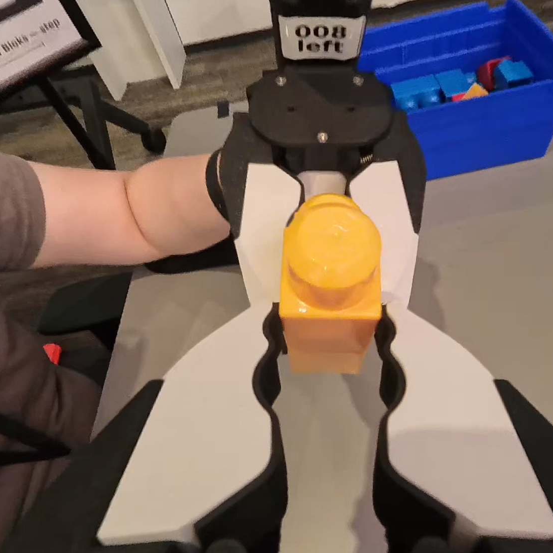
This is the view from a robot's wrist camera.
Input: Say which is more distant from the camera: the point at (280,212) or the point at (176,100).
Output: The point at (176,100).
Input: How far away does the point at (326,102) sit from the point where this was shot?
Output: Roughly 21.5 centimetres.
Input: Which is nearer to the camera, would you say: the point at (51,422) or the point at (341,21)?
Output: The point at (341,21).
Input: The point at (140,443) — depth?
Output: Roughly 7.9 centimetres.
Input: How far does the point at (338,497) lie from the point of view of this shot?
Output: Roughly 30.0 centimetres.
